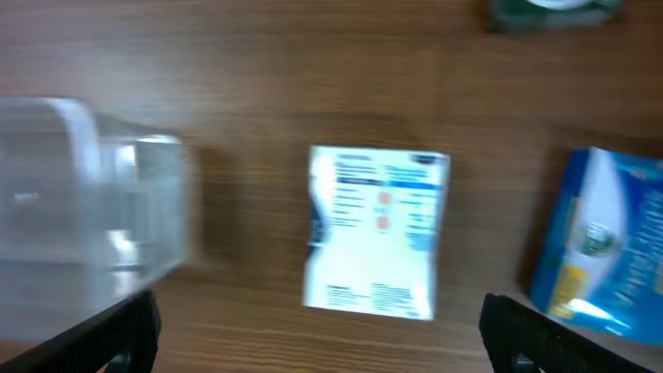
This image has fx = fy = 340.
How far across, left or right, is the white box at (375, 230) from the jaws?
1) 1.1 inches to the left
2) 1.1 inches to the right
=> 2) 1.1 inches to the right
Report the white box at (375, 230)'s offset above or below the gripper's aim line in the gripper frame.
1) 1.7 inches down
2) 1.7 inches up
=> 1) 1.7 inches down
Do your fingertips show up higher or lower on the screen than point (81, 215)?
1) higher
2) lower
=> 2) lower
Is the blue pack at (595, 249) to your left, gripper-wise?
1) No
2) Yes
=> 1) No
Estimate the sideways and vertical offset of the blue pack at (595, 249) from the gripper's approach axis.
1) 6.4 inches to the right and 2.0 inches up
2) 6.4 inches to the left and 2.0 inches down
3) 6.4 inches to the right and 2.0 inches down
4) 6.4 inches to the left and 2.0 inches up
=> 3) 6.4 inches to the right and 2.0 inches down
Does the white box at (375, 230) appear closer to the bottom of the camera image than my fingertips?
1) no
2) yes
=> 1) no
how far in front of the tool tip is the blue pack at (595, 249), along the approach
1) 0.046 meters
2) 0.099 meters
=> 2) 0.099 meters
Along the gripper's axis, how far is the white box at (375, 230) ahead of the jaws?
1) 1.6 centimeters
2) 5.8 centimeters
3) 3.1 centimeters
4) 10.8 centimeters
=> 4) 10.8 centimeters
